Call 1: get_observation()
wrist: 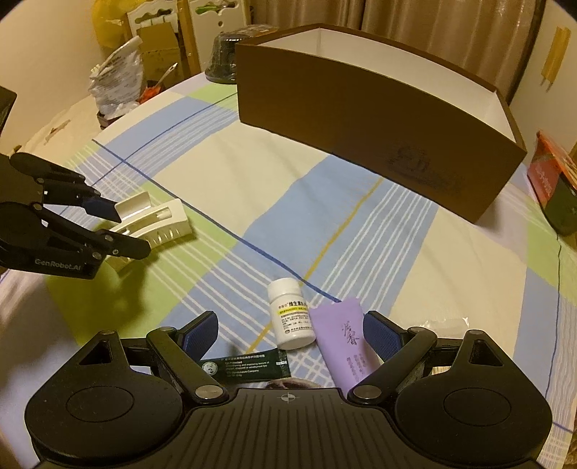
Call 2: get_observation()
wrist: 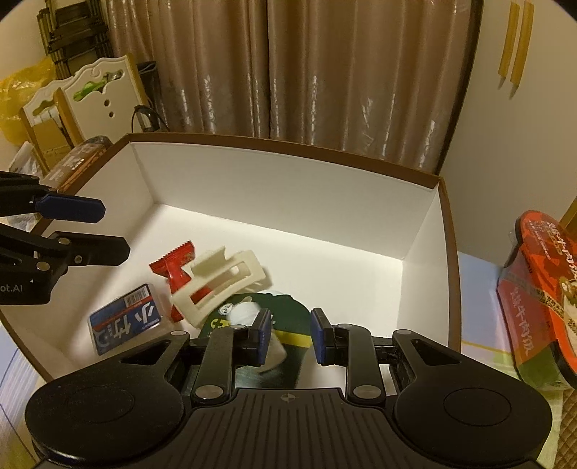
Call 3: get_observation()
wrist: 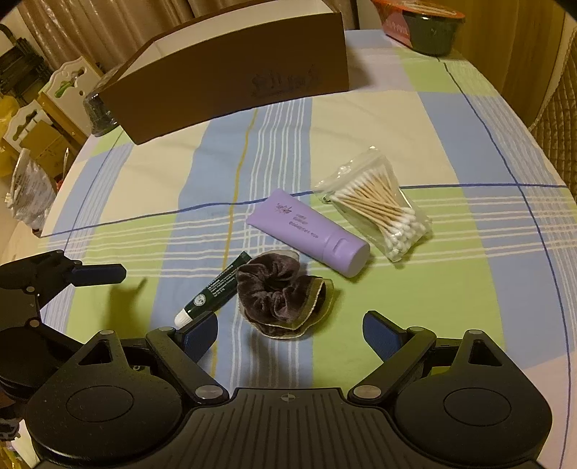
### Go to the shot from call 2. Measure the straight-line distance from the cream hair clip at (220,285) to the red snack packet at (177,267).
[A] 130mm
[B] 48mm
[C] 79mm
[B]

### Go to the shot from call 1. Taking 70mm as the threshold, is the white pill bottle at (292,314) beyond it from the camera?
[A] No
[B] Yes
[B]

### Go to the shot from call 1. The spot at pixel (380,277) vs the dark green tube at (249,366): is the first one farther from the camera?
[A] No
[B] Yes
[B]

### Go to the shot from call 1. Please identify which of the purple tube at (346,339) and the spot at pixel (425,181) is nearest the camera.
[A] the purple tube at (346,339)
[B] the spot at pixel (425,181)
[A]

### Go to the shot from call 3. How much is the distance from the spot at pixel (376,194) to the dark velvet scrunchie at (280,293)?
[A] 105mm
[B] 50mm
[A]

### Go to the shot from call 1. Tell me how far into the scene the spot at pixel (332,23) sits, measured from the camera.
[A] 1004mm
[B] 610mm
[A]

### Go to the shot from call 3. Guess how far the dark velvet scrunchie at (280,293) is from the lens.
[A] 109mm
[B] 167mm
[B]

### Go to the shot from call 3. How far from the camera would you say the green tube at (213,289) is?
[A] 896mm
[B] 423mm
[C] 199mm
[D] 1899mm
[C]

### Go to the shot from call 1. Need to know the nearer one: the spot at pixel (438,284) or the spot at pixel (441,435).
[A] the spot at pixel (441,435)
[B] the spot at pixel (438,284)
[A]

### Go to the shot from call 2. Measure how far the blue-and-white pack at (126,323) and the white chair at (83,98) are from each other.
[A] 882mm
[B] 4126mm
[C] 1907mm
[A]

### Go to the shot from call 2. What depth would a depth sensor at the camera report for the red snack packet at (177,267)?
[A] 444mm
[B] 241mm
[B]

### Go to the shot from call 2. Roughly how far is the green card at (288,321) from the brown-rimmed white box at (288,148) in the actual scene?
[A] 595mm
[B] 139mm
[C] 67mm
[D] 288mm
[B]

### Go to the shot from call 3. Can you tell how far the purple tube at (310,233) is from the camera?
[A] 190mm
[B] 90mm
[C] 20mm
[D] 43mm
[A]

